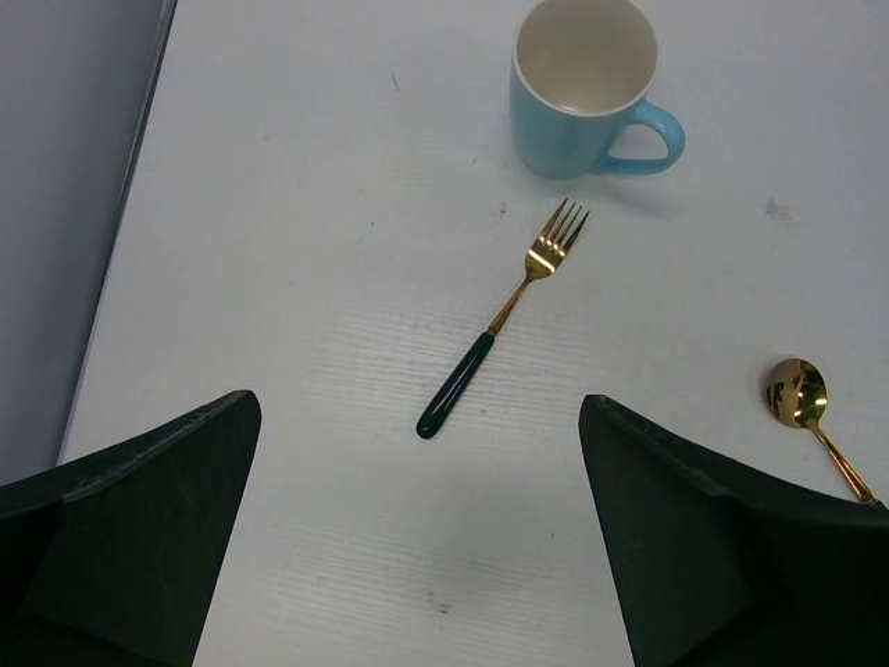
Sliding the dark handle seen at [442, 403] toward the mug? Push it right or left, as the camera sees it?
Answer: right
To group a napkin with the mug, which side of the photo, right or left, should it be placed on?
Answer: right
